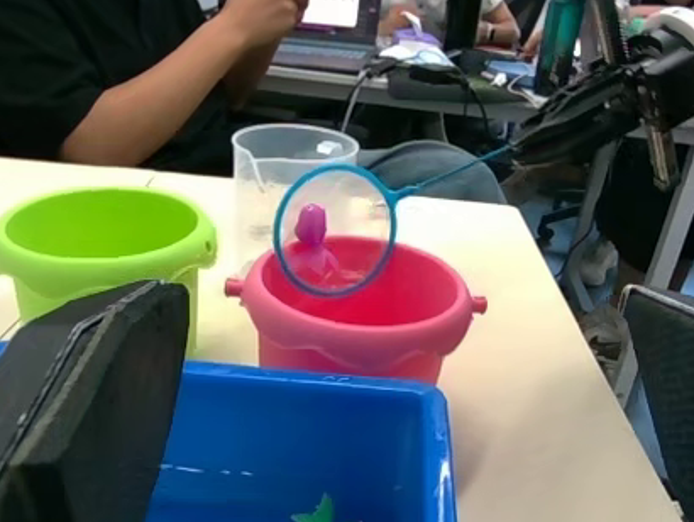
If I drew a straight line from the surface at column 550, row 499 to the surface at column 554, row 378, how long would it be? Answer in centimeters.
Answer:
11.6 cm
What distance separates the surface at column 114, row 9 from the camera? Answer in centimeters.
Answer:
95.3 cm
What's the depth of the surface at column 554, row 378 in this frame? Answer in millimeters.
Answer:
444 mm
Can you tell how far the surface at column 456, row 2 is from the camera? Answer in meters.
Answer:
1.442 m
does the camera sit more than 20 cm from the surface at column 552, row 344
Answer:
Yes
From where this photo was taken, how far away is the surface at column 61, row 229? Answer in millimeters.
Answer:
422 mm
